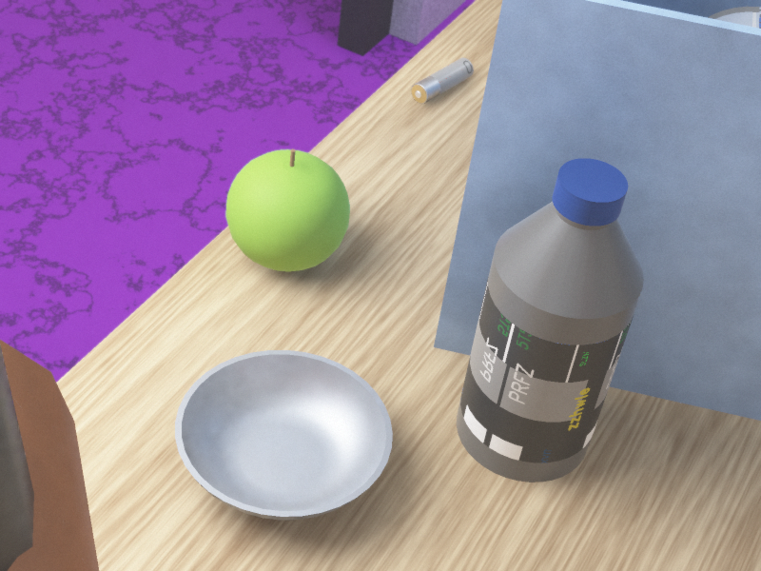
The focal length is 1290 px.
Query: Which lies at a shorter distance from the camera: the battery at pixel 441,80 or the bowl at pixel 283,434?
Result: The bowl.
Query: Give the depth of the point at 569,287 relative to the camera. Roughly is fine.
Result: 552mm.
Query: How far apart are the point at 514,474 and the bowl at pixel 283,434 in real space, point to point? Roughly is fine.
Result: 114mm.
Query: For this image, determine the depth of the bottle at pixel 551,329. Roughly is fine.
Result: 561mm.
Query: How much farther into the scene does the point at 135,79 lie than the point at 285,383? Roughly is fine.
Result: 1696mm.
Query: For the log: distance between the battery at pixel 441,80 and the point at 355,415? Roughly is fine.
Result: 307mm.
